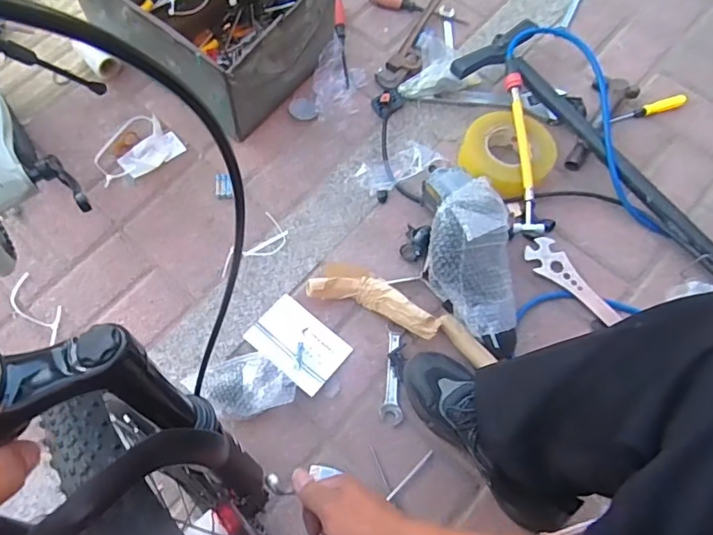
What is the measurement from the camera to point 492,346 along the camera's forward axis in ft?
2.59

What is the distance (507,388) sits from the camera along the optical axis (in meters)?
0.60

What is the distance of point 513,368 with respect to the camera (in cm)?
58.8

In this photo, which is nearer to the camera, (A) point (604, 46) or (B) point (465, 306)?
(B) point (465, 306)

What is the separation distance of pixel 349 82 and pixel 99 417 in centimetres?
80.9

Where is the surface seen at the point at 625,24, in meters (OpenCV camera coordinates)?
(0.492, -0.450, 1.047)

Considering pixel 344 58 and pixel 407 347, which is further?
pixel 344 58

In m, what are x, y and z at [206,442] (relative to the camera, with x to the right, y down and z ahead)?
(-0.109, 0.126, 0.352)

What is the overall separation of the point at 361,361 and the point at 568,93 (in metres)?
0.61

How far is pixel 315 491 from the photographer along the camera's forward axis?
49.7 cm

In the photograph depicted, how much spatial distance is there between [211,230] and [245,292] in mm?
128

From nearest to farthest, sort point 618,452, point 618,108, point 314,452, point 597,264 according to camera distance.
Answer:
point 618,452
point 314,452
point 597,264
point 618,108

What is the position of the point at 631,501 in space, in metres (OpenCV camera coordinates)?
(0.183, 0.159, 0.365)

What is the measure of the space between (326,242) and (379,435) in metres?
0.33

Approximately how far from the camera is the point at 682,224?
89.0cm

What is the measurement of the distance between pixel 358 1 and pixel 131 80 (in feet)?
1.55

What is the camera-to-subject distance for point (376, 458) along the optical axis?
746 millimetres

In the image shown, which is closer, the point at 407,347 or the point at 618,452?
the point at 618,452

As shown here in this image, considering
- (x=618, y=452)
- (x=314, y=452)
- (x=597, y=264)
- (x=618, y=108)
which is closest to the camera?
(x=618, y=452)

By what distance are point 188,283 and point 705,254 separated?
81.5cm

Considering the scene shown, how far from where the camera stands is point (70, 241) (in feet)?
2.71

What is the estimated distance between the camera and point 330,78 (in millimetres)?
975

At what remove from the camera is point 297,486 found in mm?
506
